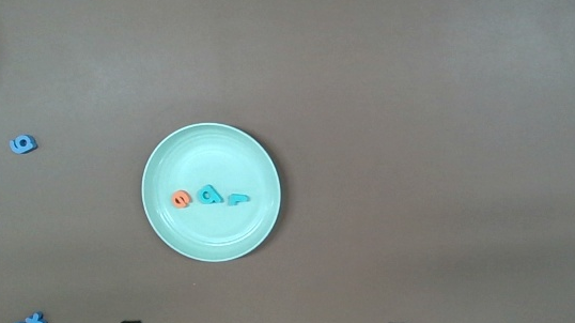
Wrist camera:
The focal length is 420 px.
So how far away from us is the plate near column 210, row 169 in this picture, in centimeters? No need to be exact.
about 60 centimeters
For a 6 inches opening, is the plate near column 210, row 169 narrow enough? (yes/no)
no
